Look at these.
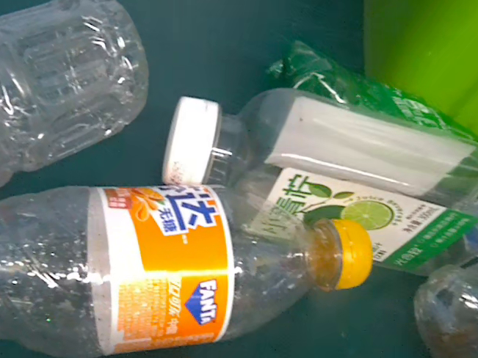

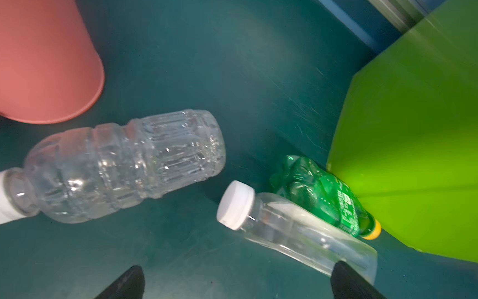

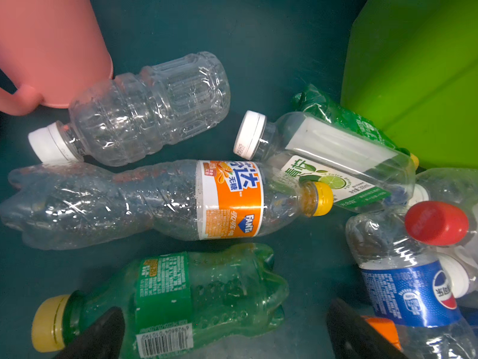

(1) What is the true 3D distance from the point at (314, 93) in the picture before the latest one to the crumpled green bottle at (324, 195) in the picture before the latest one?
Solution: about 161 mm
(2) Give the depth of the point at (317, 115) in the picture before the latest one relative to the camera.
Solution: about 281 mm
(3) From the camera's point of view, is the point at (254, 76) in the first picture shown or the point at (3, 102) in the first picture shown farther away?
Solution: the point at (254, 76) in the first picture shown
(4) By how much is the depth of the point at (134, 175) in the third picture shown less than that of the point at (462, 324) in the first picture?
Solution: 79 mm
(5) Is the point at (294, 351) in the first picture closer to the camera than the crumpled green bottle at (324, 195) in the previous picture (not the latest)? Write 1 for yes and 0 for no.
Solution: 0
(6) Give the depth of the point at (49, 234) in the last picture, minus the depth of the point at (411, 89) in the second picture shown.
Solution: -93 mm
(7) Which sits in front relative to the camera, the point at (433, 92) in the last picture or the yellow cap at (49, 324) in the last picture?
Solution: the yellow cap at (49, 324) in the last picture
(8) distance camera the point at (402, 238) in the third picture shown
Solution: about 173 mm
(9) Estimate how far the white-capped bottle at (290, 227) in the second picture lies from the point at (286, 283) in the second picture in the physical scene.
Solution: about 91 mm
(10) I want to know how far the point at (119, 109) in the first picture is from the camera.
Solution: about 230 mm
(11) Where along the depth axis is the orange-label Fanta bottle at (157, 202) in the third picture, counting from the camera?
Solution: about 136 mm
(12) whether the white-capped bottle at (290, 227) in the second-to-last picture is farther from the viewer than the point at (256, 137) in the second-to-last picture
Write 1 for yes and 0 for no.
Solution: 0
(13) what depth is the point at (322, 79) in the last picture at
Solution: about 301 mm
